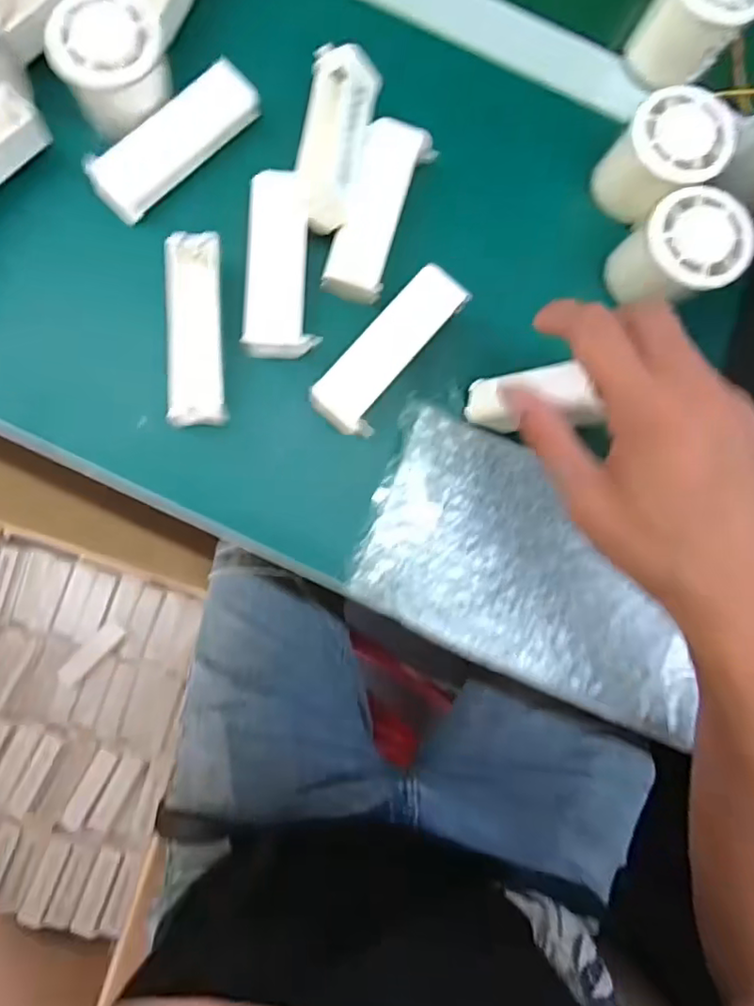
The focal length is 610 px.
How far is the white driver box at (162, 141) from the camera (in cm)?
35.3
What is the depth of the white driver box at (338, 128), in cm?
35.0
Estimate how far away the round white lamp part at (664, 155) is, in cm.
36.6
